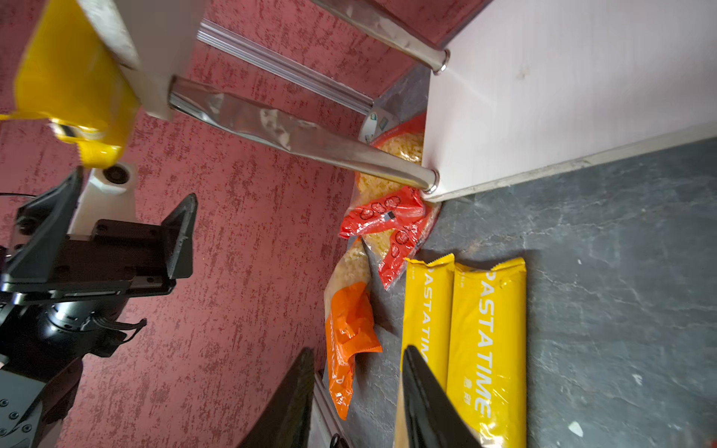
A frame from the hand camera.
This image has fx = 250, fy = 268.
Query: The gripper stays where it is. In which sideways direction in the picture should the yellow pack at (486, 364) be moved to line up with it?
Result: left
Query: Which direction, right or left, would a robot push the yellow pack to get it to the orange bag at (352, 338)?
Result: left
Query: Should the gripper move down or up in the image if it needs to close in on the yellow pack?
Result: down
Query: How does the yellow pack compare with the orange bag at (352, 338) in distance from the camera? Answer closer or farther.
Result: closer
